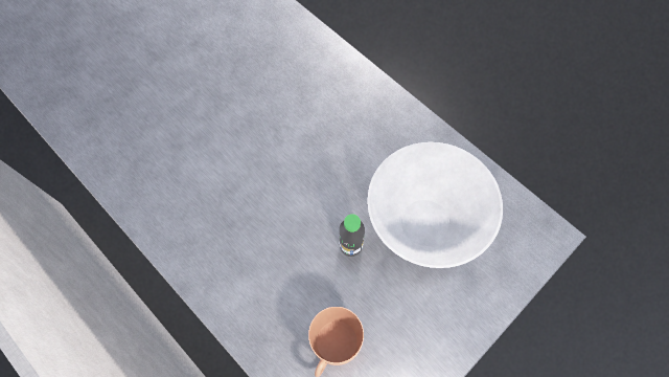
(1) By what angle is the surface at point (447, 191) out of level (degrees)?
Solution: 54
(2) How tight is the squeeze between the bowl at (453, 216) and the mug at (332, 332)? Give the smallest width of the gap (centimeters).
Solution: 13.0
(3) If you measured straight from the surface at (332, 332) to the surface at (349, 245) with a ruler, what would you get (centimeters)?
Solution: 17.4
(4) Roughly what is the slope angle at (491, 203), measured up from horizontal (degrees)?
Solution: 67
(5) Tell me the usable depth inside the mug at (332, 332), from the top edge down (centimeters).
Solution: 10.9
